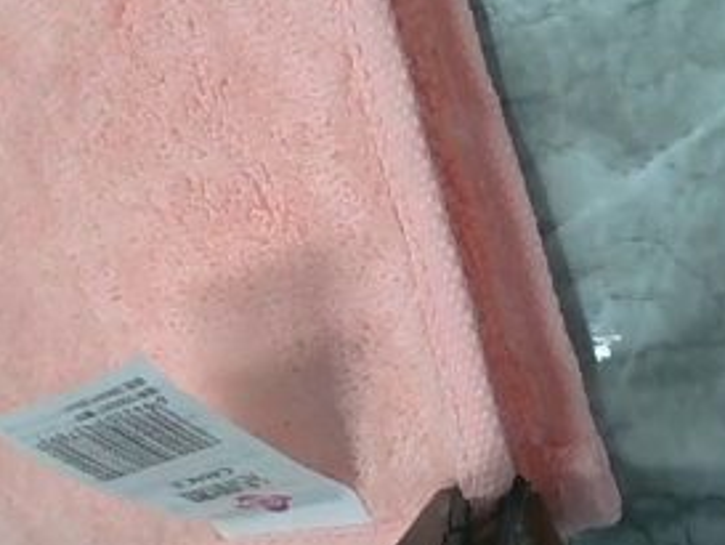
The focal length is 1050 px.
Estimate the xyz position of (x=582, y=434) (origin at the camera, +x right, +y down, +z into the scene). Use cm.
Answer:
(3.0, 2.2, 14.0)

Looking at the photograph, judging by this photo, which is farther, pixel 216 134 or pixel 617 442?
pixel 216 134

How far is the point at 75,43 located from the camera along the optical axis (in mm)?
173

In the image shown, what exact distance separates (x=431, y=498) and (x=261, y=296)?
1.62 inches

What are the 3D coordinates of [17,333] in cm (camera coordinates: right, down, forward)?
(-6.0, 1.1, 19.3)

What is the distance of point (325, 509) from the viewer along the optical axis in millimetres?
168

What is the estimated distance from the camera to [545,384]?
14.2cm

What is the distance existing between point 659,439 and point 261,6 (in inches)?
3.22

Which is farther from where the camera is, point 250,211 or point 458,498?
point 250,211

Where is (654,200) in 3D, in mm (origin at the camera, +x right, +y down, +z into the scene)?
(37, -9, 132)

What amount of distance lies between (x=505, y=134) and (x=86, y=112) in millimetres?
72

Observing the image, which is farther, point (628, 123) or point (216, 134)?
point (216, 134)

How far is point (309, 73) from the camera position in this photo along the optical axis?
152mm

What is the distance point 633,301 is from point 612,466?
2.4 cm

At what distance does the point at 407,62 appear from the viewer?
0.464 ft

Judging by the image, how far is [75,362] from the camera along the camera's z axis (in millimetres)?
188

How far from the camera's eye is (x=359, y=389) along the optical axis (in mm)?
159

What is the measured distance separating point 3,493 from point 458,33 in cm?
12.7

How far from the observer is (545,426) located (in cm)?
14.3

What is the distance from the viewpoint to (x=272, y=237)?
0.162 metres

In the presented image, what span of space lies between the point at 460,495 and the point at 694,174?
5.2 centimetres
